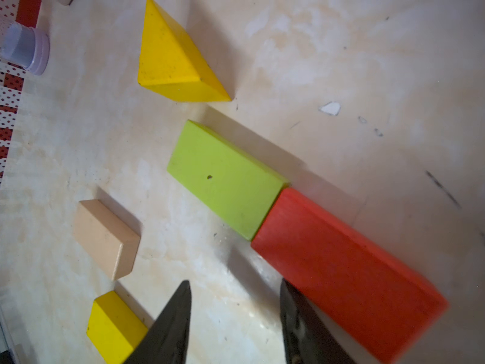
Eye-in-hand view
**If you swept your gaze across the photo from one side edge to the other, which edge, left or right, should you start from to reach the red-orange brick @ (349,273) as late as possible?**
left

**To give the red-orange brick @ (349,273) more sideways clearance from the lime brick @ (223,179), which way should the red-orange brick @ (349,273) be slid in the image, right or left?**
right

